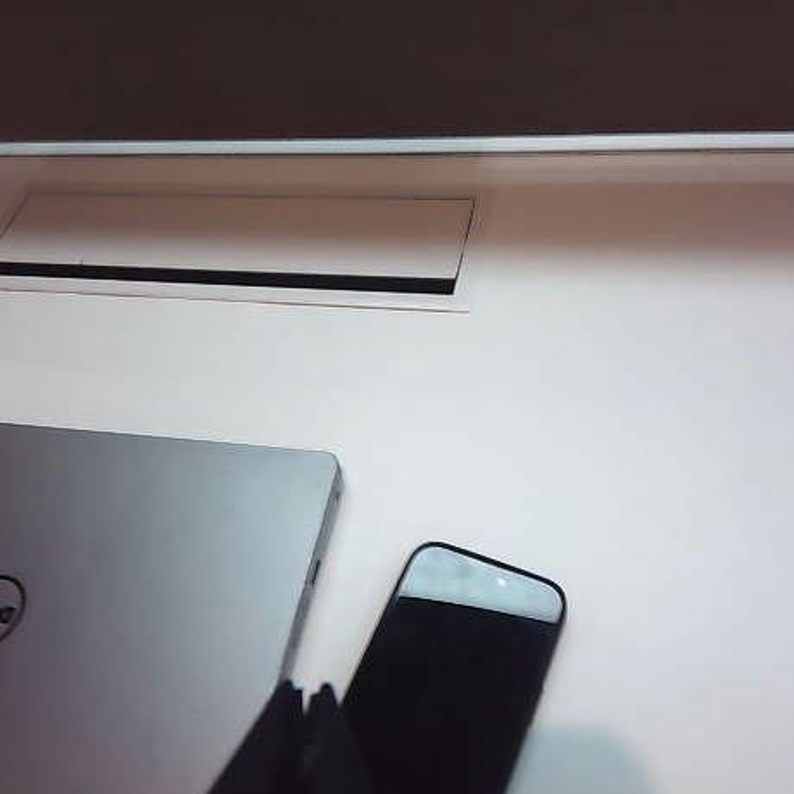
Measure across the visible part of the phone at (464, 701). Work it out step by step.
Real size ≈ 8.1 cm
Edges: (359, 662), (530, 726)
Size in the image = √((530 − 359)² + (726 − 662)²) = 183 px
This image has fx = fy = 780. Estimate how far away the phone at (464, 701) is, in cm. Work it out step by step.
Depth = focal length × real size ÷ size in the image = 780 × 8.1 ÷ 183 = 34.5 cm
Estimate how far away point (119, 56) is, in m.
0.564
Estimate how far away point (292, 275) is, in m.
0.545
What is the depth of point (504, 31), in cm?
48.6
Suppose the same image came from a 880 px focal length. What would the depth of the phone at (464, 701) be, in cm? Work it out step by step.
Depth = focal length × real size ÷ size in the image = 880 × 8.1 ÷ 183 = 39.0 cm
